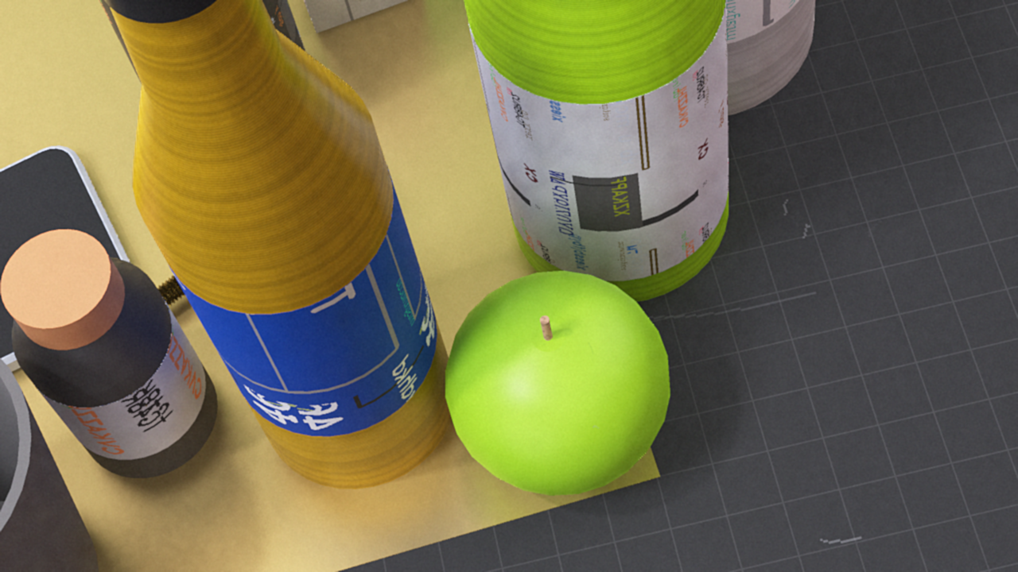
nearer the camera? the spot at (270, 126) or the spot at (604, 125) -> spot at (270, 126)
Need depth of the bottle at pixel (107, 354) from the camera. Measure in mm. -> 500
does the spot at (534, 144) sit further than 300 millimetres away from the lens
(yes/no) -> Yes
